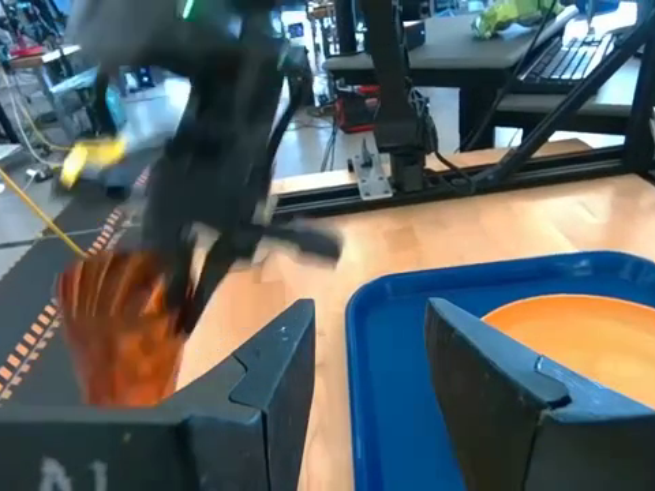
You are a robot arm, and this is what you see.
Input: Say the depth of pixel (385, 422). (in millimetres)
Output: Around 405 millimetres
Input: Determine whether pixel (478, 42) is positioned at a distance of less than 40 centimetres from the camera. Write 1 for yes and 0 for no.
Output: 0
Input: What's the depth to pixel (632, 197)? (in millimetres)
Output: Around 674 millimetres
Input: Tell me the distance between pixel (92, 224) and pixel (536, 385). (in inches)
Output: Around 135.1 inches
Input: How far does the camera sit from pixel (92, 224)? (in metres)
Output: Around 3.059 metres
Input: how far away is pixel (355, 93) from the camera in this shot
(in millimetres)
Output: Around 1165 millimetres
